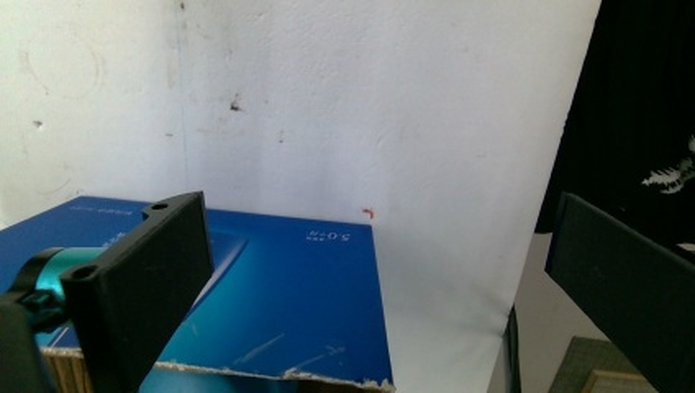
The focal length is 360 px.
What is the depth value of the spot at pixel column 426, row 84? approx. 267 millimetres
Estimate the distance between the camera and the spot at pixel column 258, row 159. approx. 284 millimetres
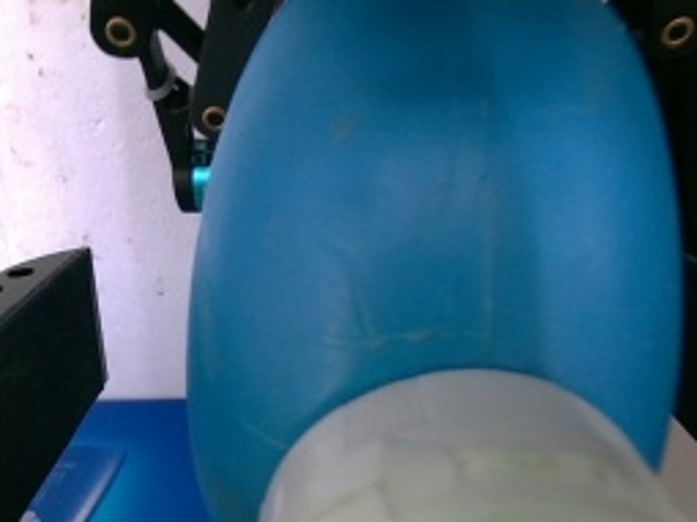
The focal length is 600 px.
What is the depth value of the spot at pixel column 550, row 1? approx. 61 millimetres
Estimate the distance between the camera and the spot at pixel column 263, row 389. approx. 75 millimetres
